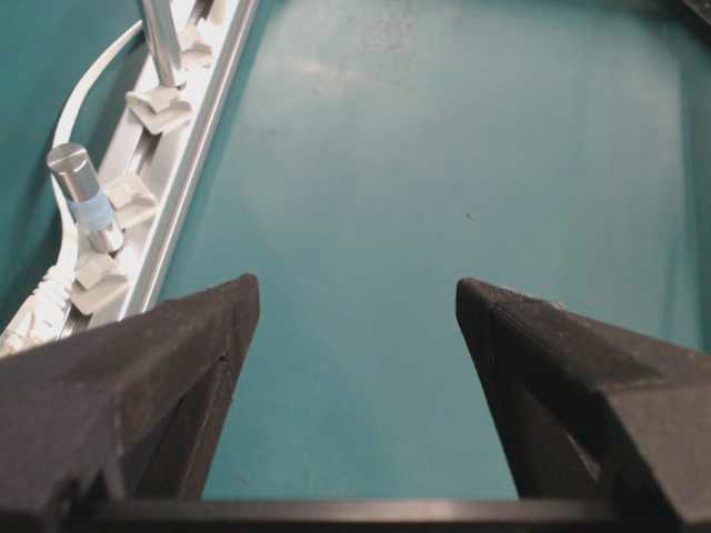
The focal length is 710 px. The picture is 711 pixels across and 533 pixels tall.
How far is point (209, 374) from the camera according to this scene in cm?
13.4

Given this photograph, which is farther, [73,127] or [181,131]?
[73,127]

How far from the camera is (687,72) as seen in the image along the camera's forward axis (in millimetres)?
355

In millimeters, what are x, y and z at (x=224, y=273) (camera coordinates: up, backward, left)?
(-5, -289, 48)

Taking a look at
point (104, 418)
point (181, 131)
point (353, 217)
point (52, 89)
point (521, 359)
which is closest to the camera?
point (104, 418)

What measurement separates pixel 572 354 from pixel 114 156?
0.217 meters

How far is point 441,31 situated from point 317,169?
0.108 metres

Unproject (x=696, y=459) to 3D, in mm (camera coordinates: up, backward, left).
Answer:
(-25, -88, -44)

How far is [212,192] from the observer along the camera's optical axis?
1.007 ft

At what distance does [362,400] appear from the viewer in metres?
0.267

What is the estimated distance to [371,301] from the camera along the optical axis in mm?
287

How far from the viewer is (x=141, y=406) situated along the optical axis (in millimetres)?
90

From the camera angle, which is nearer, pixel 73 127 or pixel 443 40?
pixel 73 127

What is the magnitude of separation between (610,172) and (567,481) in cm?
23.7

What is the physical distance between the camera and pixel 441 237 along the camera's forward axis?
303 mm

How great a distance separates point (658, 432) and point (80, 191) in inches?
7.26

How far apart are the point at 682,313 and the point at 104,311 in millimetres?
227

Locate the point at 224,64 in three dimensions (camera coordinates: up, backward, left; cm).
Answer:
(8.9, -31.8, 5.3)

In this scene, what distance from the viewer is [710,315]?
291mm

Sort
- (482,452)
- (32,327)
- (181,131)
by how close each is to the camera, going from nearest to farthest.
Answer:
(32,327) < (482,452) < (181,131)

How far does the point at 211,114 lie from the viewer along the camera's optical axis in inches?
12.18

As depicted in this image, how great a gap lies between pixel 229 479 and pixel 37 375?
17.2 cm

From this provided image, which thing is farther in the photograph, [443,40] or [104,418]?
[443,40]
